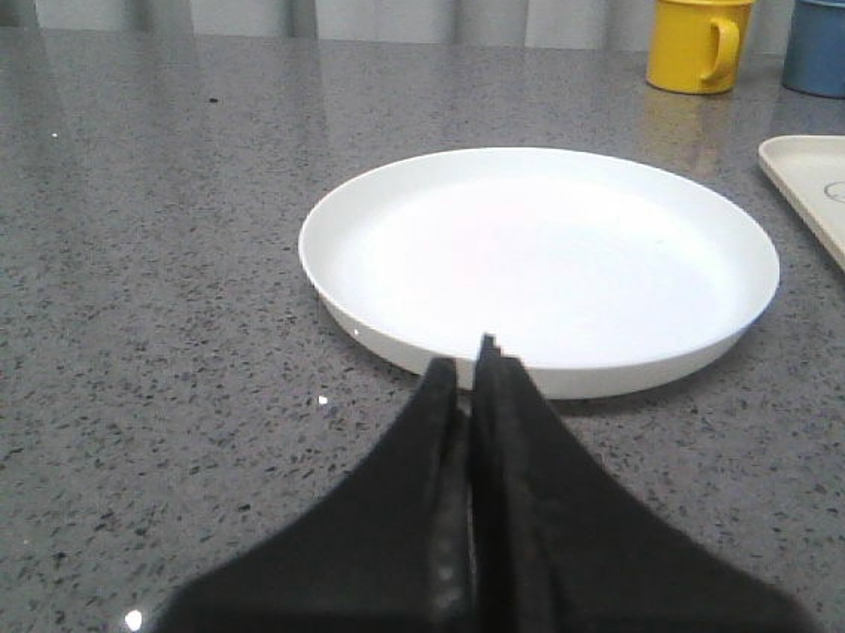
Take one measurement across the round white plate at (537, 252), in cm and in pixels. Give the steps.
True size ≈ 16.9 cm
Opposite edges: (298, 240), (771, 301)
Size in the image = √((771 - 298)² + (301 - 240)²) = 477 px
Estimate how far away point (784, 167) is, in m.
0.41
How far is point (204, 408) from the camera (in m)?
0.22
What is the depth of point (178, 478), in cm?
19.6
